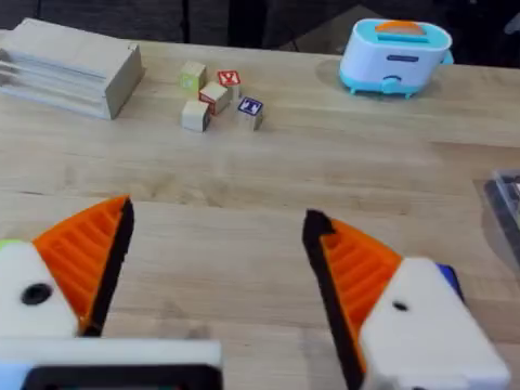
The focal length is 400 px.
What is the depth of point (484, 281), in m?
0.444
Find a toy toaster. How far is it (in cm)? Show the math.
Location: (397, 49)
Edge pixels: (394, 92), (398, 21)
Apparent size = sqrt((398 - 394)**2 + (92 - 21)**2) = 71 px
Actual size ~ 9.7 cm
Depth = focal length * actual size / apparent size = 400 * 9.7 / 71 = 54.6 cm
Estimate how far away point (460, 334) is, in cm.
13.8
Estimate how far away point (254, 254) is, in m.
0.451
